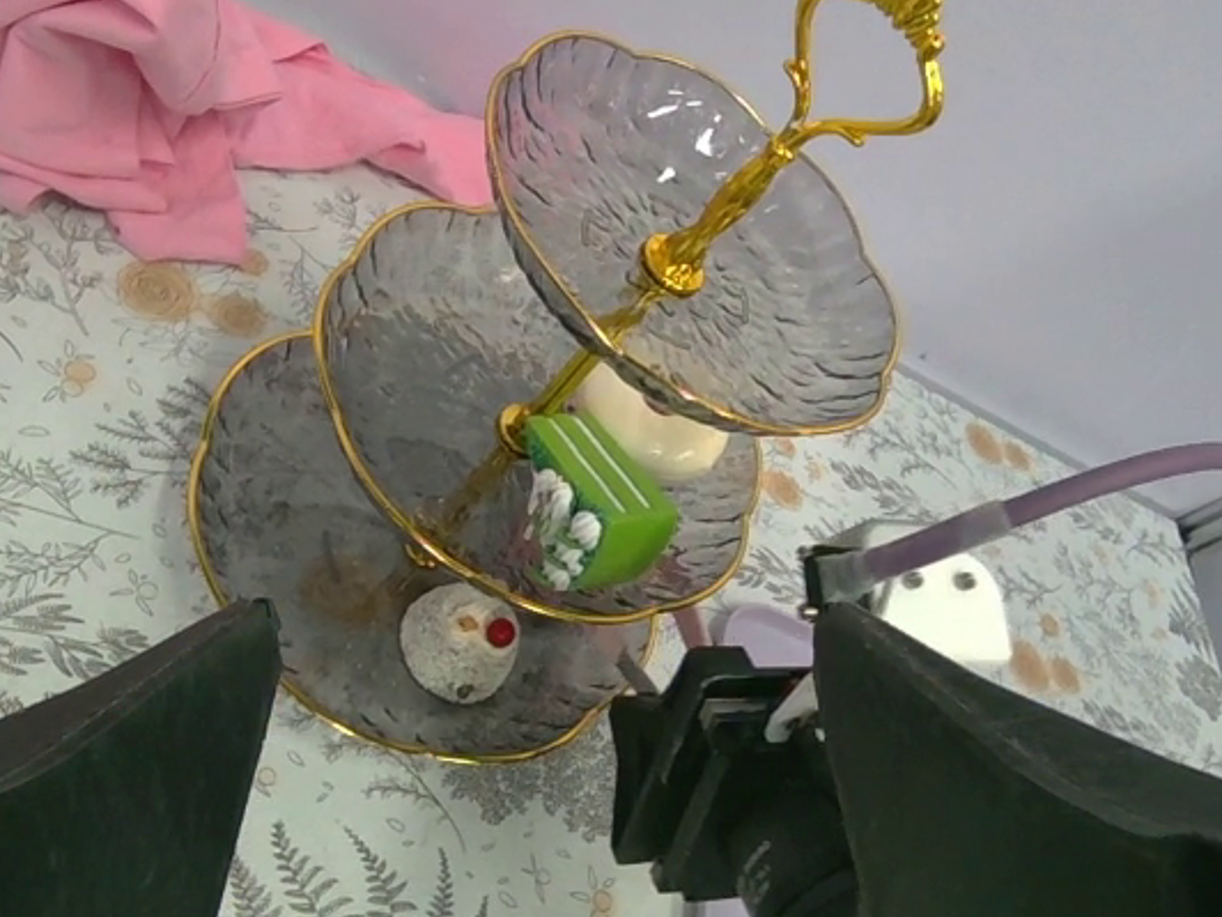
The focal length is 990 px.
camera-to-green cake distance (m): 0.351
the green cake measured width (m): 0.051
